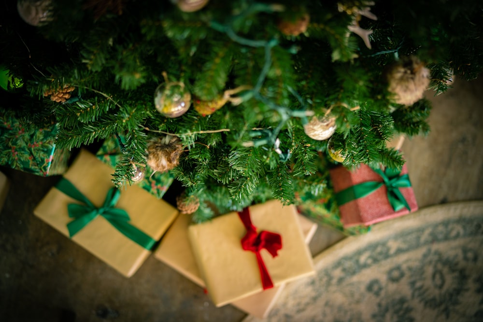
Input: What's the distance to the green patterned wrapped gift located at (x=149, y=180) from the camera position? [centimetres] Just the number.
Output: 77.4
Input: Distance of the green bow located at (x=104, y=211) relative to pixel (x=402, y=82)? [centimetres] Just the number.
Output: 65.8
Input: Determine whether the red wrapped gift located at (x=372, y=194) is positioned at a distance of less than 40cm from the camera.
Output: No
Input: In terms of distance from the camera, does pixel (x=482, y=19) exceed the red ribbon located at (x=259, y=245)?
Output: No
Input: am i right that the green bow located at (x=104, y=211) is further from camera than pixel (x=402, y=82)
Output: Yes
